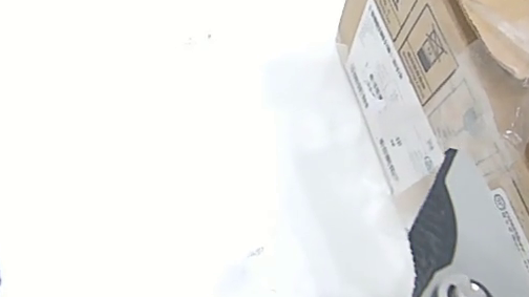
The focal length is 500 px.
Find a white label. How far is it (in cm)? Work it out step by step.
Location: (402, 135)
Edge pixels: (355, 34), (420, 178)
Apparent size = sqrt((420 - 355)^2 + (178 - 34)^2) = 158 px
True size ≈ 9.8 cm
Depth = focal length * true size / apparent size = 500 * 9.8 / 158 = 31.0 cm
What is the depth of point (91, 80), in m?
0.398
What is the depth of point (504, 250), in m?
0.092
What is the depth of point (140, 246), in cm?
35.6
